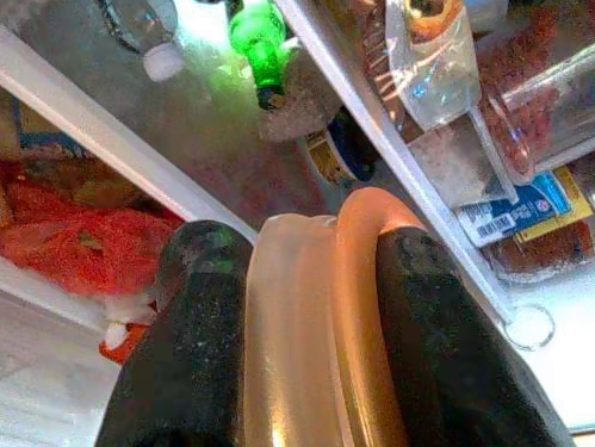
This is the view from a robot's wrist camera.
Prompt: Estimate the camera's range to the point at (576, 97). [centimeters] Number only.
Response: 30.6

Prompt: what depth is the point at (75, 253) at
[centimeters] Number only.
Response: 44.9

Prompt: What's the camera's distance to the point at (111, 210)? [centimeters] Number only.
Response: 45.4

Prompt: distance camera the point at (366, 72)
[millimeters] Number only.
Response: 250

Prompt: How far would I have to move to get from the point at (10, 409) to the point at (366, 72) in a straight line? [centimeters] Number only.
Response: 67.9

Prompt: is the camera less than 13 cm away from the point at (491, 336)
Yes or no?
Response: Yes

